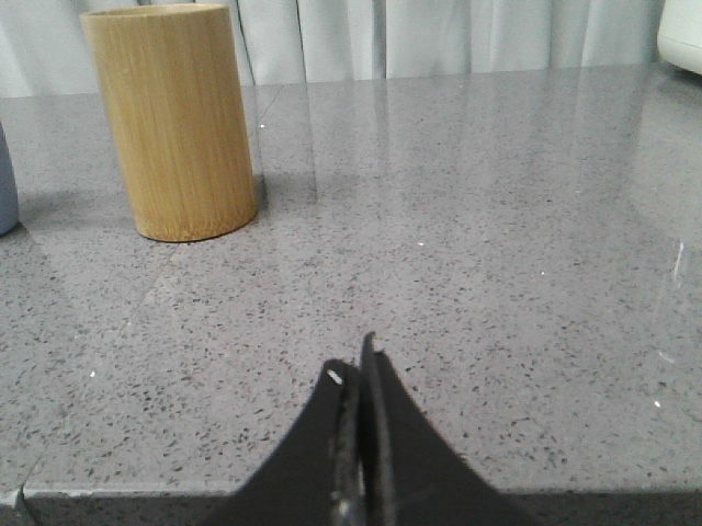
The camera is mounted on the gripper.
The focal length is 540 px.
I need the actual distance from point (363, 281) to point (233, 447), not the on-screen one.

11.8 cm

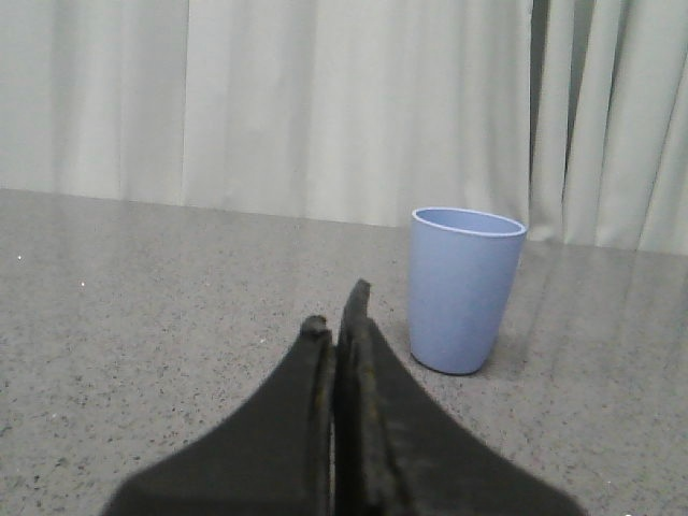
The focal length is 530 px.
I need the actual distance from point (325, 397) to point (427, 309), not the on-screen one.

27.9 cm

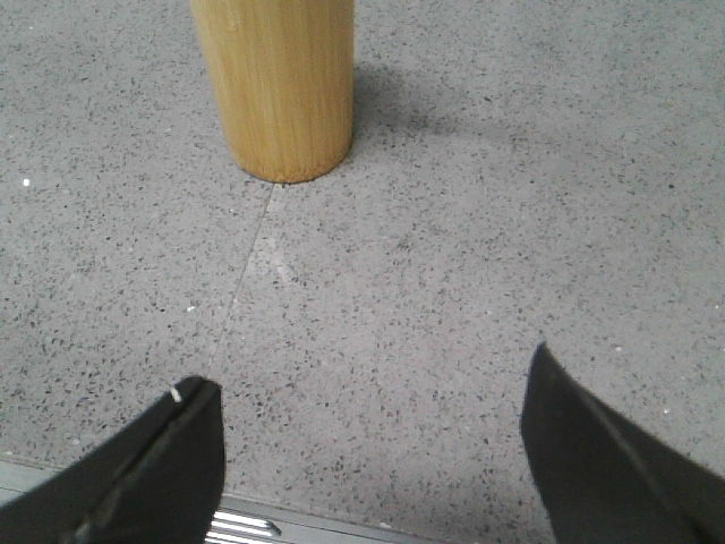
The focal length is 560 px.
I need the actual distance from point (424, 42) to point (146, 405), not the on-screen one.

31.1 cm

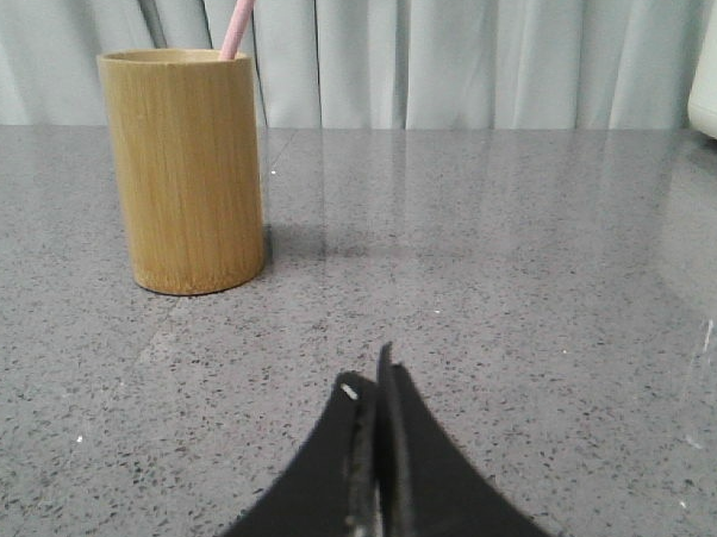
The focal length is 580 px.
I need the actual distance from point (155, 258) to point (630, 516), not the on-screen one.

26.3 cm

